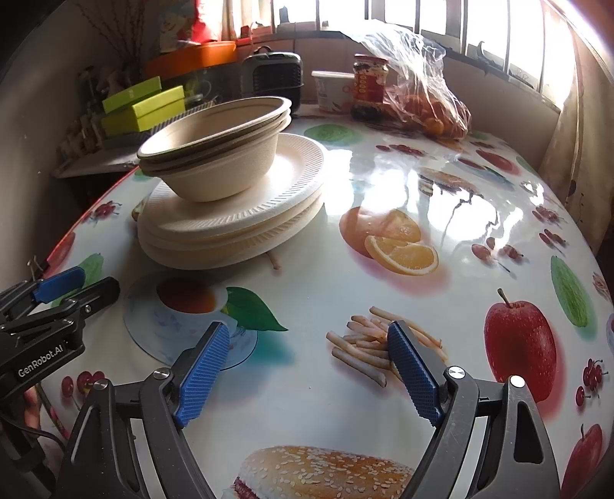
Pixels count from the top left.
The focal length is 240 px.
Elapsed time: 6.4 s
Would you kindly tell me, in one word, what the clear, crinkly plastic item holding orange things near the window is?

Bag

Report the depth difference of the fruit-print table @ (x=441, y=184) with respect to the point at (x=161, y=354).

4.6 inches

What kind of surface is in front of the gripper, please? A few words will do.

A glossy, food-print tabletop

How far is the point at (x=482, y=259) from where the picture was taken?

6.0 inches

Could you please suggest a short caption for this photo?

Gripper facing stacked tableware

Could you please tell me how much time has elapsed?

The elapsed time is 6.4 s.

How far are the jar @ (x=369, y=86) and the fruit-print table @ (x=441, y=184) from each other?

9.8 inches

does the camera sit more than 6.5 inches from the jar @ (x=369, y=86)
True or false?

True

